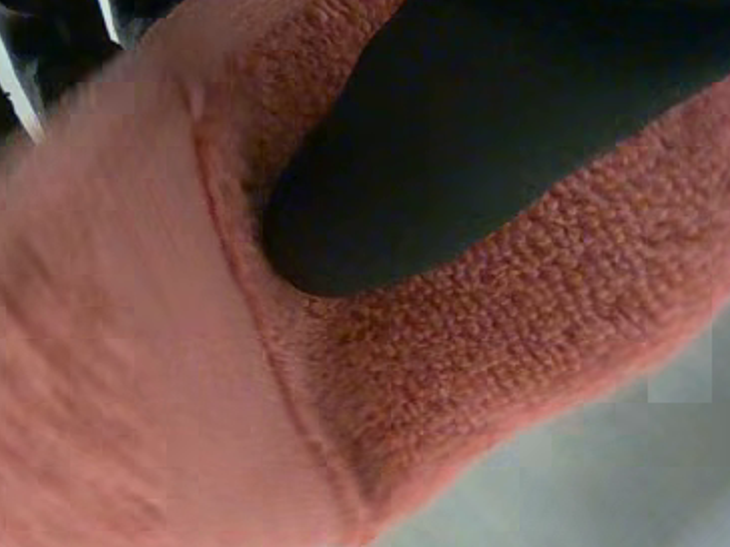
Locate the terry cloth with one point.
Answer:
(103, 407)

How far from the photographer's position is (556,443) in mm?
586

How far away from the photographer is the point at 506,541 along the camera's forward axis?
57.4 centimetres

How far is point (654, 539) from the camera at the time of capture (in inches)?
22.85

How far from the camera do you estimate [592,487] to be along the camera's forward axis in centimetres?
58.3

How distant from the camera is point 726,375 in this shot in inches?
23.68

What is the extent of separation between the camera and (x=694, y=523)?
0.582 m

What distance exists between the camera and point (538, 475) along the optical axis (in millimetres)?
582
